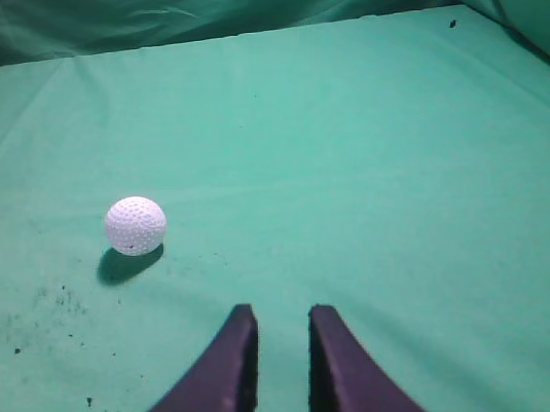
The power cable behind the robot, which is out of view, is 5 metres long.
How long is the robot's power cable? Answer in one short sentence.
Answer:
The power cable is 5 metres long.
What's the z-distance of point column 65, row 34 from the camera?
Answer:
0.693 m
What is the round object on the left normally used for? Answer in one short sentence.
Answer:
It is normally used for playing games or sports.
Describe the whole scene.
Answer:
A small, pale pinkish-white ball with a textured surface rests on a green surface, toward the left. The green area around it is mostly empty, with a few dark specks near the edges. Two dark, blurry gripper fingers show at the bottom of the view.
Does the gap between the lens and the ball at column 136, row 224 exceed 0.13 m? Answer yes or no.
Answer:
yes
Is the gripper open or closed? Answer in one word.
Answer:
Open
